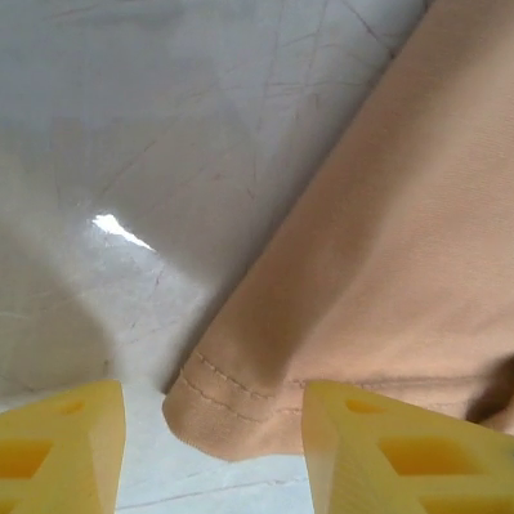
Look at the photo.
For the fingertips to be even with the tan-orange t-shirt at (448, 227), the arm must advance 2cm.
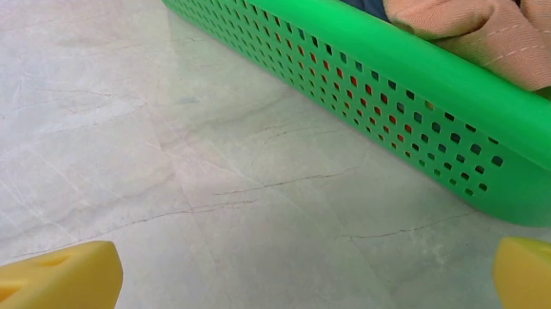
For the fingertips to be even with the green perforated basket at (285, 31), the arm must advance 9cm.
